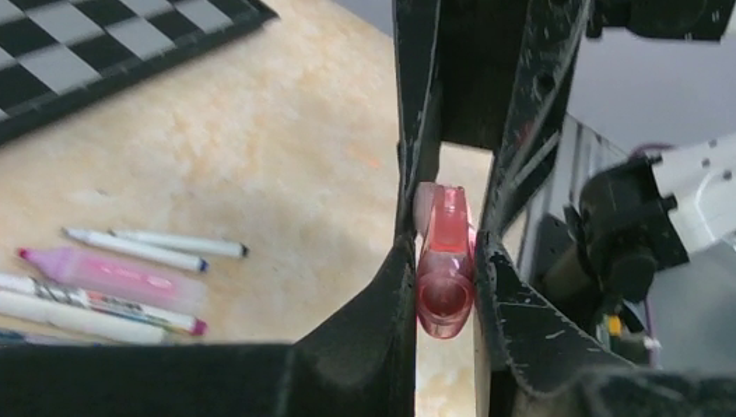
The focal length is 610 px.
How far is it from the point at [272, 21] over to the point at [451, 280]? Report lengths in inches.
20.4 in
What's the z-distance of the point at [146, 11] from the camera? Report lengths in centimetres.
51.9 cm
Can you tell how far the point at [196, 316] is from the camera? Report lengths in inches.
15.3 in
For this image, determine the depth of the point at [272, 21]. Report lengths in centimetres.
58.9 cm
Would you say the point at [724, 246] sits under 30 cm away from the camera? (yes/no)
no
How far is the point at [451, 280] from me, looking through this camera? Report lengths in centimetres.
12.3 cm
